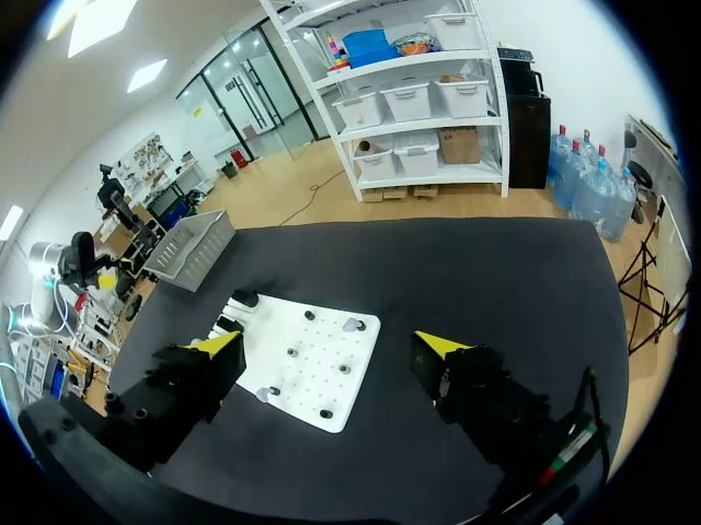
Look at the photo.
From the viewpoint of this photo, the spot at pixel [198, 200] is 3.6 meters away.
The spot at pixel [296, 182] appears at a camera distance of 2.6 meters.
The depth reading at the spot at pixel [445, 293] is 0.3 meters.
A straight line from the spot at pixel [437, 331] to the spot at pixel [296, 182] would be 2.6 meters long.
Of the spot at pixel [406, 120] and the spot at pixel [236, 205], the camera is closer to the spot at pixel [406, 120].
